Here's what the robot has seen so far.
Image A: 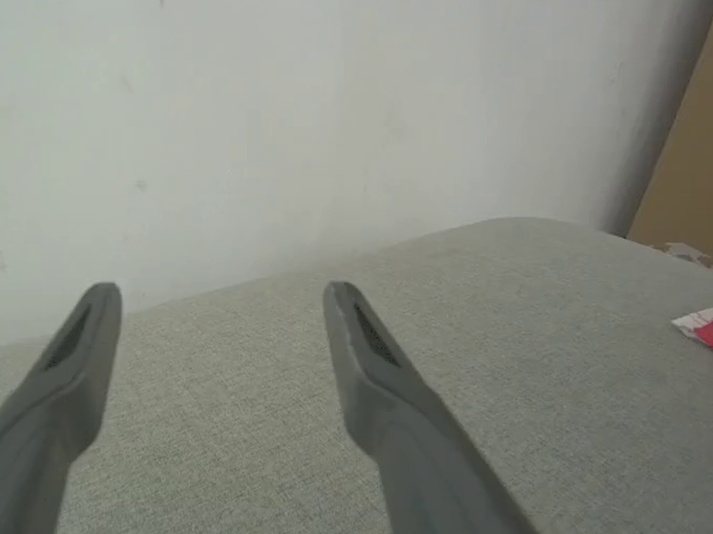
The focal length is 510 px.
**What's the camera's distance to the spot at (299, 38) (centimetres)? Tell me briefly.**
That's 47.0cm.

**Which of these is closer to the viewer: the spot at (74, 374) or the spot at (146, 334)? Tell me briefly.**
The spot at (74, 374), I think.

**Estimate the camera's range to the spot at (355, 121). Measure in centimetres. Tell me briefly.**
Roughly 55.6cm from the viewpoint.

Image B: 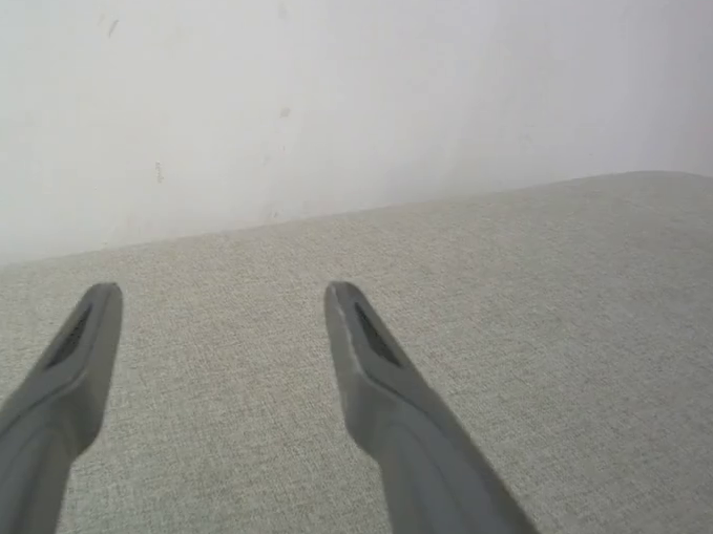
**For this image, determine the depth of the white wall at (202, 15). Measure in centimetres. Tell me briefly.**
It's 40.1cm away.

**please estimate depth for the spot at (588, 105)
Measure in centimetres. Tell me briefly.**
66.7cm from the camera.

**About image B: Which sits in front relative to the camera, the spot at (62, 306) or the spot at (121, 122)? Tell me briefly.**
Going with the spot at (62, 306).

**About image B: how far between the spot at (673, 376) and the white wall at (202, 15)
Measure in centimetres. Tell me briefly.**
Just about 39.4cm.

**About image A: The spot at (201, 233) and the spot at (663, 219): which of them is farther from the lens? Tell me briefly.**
The spot at (663, 219) is further away.

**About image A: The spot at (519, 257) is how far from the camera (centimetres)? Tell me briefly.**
I'd say 46.7cm.

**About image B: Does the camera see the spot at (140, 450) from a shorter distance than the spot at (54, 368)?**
no

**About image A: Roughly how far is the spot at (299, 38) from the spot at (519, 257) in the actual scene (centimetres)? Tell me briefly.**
27.3cm or so.

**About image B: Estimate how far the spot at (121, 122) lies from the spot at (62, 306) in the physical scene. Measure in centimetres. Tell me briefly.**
~22.0cm

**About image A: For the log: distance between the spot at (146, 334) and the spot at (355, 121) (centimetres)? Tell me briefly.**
Somewhere around 35.0cm.

